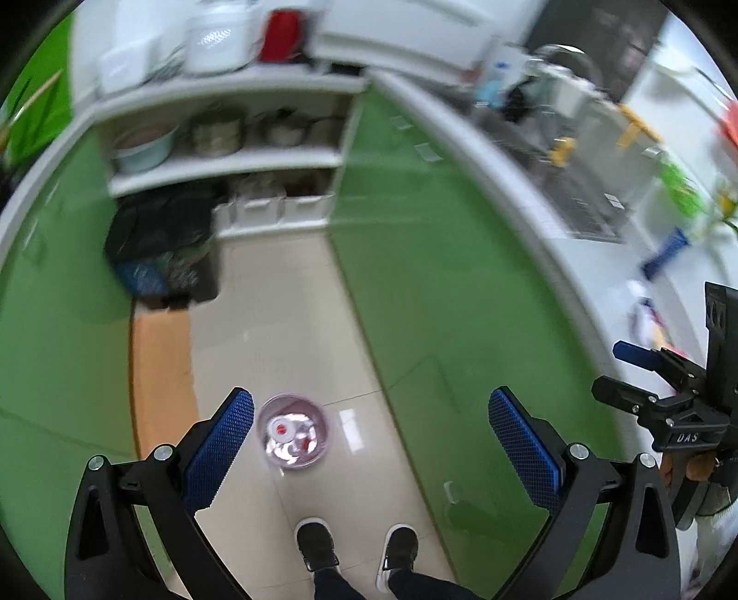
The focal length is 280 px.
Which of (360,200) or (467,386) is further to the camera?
(360,200)

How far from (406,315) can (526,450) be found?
2.271 ft

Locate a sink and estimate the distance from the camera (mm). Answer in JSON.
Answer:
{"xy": [568, 194], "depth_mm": 591}

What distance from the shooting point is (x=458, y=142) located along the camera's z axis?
44.0cm

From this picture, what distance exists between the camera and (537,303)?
372 millimetres

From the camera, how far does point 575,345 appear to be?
0.314 metres

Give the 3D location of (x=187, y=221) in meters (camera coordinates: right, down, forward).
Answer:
(-0.592, -0.292, 0.739)

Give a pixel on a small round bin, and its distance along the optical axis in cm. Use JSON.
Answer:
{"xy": [293, 432], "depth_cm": 81.3}

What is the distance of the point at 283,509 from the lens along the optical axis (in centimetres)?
71.7

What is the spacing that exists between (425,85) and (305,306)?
968mm

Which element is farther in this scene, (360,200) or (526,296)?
(360,200)

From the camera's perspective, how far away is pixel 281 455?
77.1 cm

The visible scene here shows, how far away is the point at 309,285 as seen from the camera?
118.1 cm

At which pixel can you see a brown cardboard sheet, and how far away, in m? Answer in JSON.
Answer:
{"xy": [162, 369], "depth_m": 0.820}

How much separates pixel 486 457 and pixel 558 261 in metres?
0.437

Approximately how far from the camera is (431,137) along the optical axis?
0.504m

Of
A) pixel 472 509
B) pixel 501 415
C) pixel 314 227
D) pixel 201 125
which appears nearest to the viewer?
pixel 501 415

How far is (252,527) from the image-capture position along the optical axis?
25.76 inches

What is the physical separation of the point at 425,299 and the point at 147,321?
3.476 ft

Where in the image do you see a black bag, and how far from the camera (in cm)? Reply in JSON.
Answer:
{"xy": [162, 249], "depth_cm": 68.1}

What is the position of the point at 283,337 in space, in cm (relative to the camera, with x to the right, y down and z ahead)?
(-33.2, 9.5, 103.3)
